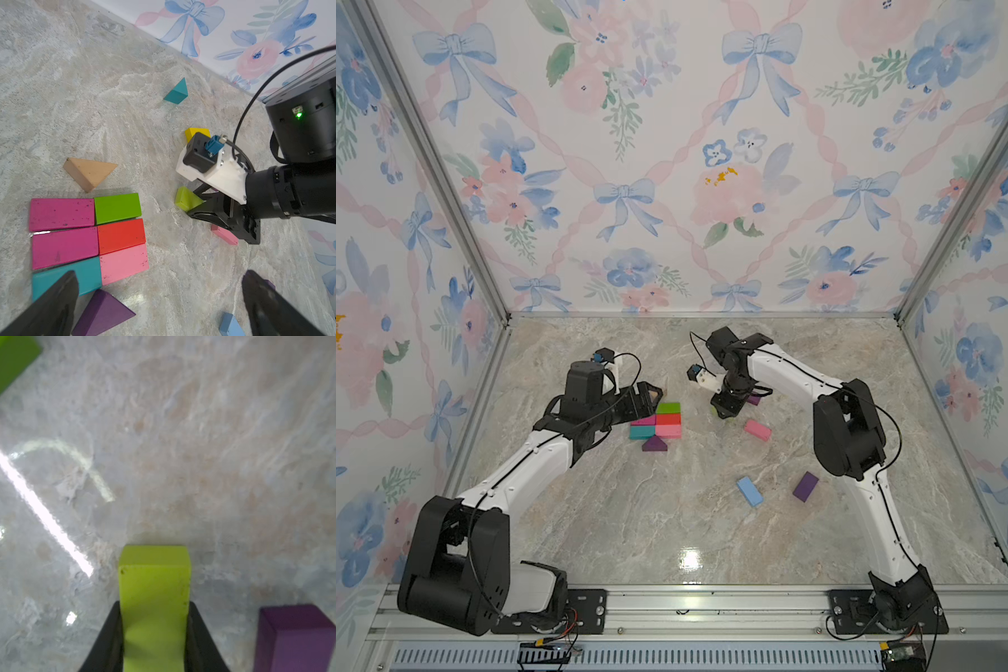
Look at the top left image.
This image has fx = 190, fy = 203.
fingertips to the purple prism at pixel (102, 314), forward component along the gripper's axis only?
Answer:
3.9 cm
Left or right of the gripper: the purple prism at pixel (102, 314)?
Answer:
left
